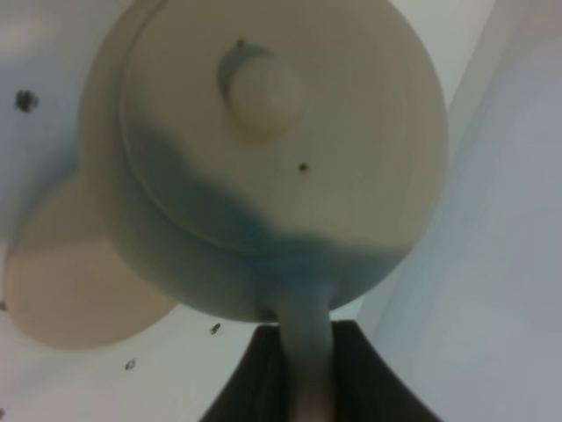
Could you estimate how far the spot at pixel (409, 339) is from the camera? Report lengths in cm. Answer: roughly 54.3 cm
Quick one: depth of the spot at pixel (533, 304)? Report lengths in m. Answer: roughly 0.452 m
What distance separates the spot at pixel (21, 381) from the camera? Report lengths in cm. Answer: roughly 25.1 cm
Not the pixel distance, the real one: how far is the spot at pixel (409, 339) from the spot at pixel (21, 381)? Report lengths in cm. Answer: roughly 38.7 cm
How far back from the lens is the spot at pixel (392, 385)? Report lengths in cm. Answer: roughly 8.8 cm
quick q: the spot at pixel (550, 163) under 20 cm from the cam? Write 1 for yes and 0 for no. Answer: 0
